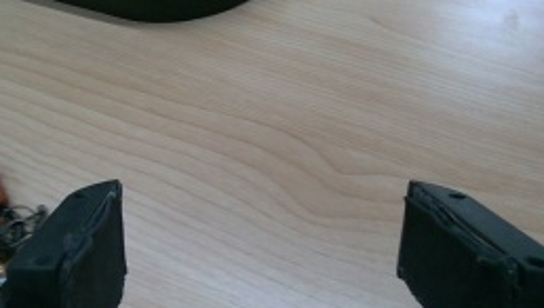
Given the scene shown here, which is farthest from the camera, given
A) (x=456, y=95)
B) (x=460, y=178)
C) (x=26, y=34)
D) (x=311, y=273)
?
(x=26, y=34)

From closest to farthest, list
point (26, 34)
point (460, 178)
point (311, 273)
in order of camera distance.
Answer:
point (311, 273)
point (460, 178)
point (26, 34)

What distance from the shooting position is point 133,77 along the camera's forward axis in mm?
256

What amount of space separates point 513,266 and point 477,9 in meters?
0.243

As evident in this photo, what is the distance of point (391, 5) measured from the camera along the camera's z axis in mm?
285

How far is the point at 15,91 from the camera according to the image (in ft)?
0.829

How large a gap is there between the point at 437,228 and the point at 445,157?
13.7cm

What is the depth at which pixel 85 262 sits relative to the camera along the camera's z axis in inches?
2.76

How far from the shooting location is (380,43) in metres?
0.265

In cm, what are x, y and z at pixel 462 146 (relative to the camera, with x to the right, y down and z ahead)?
(8.6, -0.3, 22.0)

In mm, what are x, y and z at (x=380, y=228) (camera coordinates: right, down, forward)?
(45, 31, 195)

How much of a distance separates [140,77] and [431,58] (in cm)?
15.8

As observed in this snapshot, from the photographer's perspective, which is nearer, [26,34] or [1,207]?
[1,207]

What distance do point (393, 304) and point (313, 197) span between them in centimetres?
5.6

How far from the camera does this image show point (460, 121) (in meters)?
0.229

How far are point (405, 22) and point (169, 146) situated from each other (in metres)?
0.153

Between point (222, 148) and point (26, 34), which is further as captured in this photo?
point (26, 34)

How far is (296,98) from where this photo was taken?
0.242 m

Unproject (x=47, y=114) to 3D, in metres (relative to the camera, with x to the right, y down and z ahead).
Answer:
(-0.123, -0.022, 0.240)

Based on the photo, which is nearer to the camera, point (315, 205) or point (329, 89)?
point (315, 205)

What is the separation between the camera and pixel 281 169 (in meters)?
0.214

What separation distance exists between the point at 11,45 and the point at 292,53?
0.579ft

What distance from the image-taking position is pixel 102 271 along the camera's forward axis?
0.255 feet
